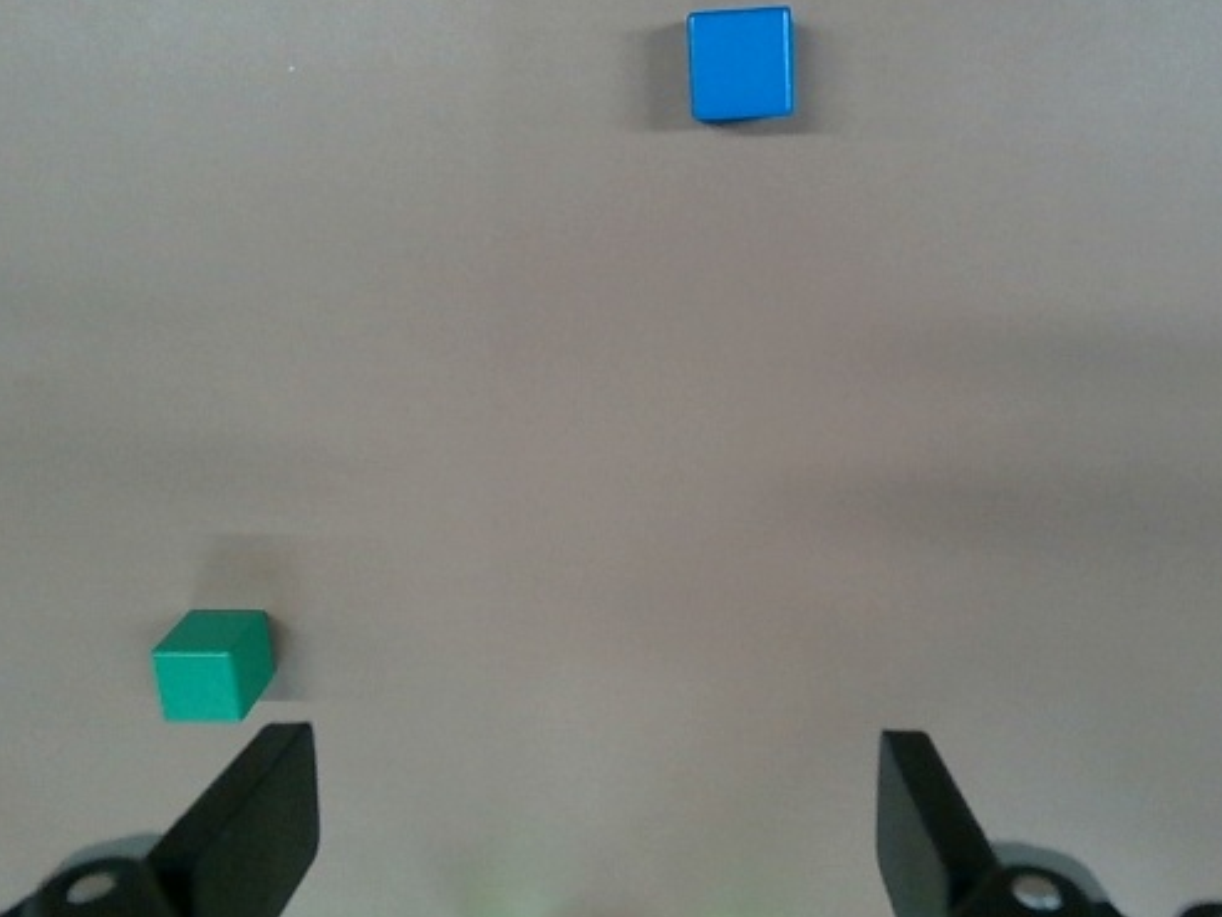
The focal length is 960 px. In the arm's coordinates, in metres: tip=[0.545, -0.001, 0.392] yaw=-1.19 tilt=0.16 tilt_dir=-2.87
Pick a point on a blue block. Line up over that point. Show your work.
Blue block: pixel (739, 48)
Going straight down, the gripper lands at: (656, 320)
Error right in the image ≈ 0.043 m
Error up in the image ≈ 0.141 m
Image right, in the arm's axes = (cos(yaw), sin(yaw)) = (cos(-1.19), sin(-1.19)) = (0.372, -0.928)
Image up, in the arm's axes = (-sin(yaw), cos(yaw)) = (0.928, 0.372)
Move = error right × image right + error up × image up = 0.043 × (0.372, -0.928) + 0.141 × (0.928, 0.372) = (0.147, 0.013) m
Goal = tip + move = (0.545, -0.001) + (0.147, 0.013) = (0.692, 0.012) m
Length of the move = √(0.147² + 0.013²) = 0.148 m
Lined up already (within 0.02 m)? 0.148 ≥ 0.02, so no
